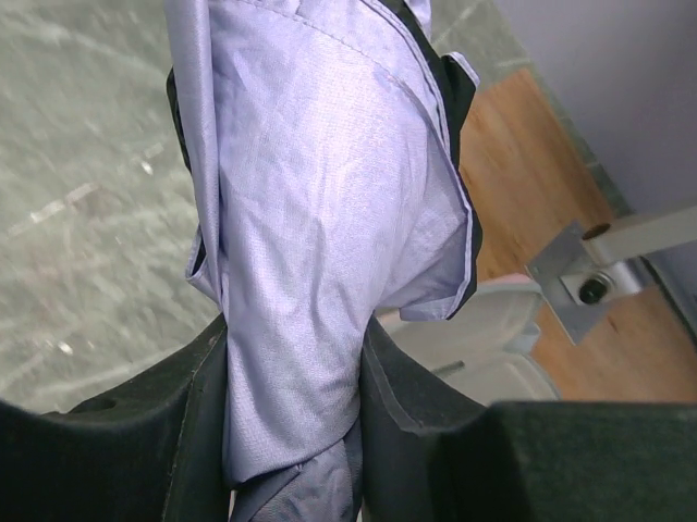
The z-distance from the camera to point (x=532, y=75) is 56.5 centimetres.
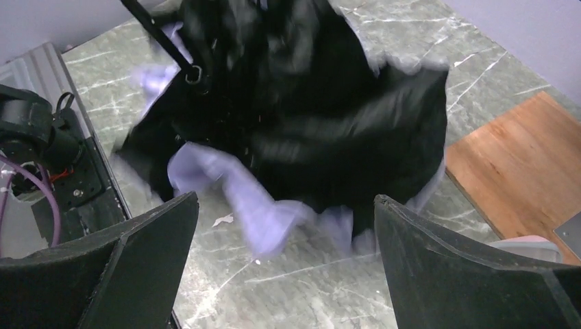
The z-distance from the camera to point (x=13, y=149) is 40.2 centimetres.
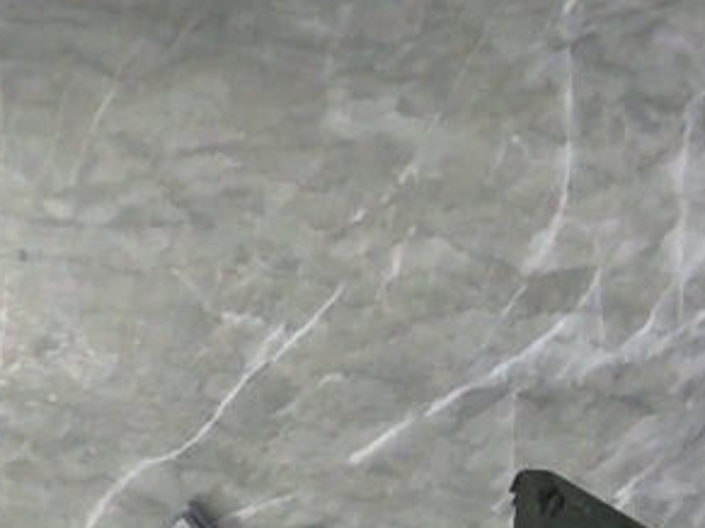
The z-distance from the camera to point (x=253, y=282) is 33.2 centimetres.
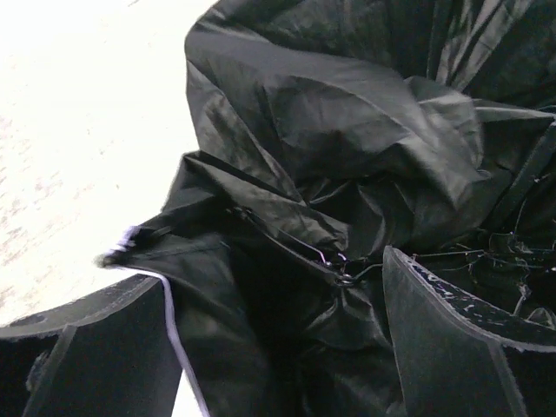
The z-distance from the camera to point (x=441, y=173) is 13.5 centimetres.
